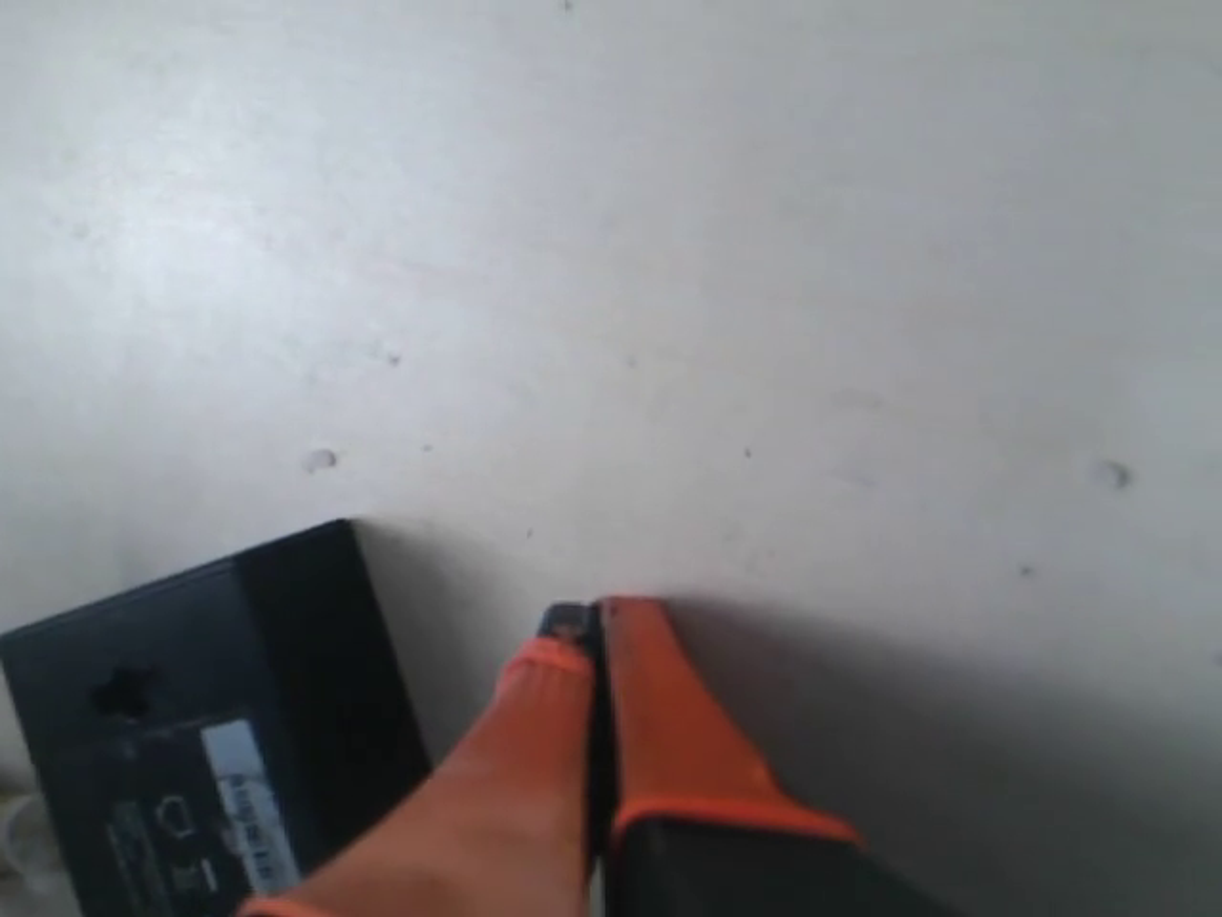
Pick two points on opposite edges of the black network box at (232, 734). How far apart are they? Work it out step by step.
Actual span ≈ 5.1 cm
Endpoints: (47, 795), (399, 680)
Apparent span = √((399 − 47)² + (795 − 680)²) = 370 px
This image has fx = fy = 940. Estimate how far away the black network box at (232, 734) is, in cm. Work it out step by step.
Distance from the camera = focal length × actual span / apparent span = 940 × 5.1 / 370 = 13.0 cm
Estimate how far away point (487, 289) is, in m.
0.13
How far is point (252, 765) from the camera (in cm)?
11.7
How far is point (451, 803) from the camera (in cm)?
7.2
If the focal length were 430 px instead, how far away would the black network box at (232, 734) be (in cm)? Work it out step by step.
Distance from the camera = focal length × actual span / apparent span = 430 × 5.1 / 370 = 5.9 cm
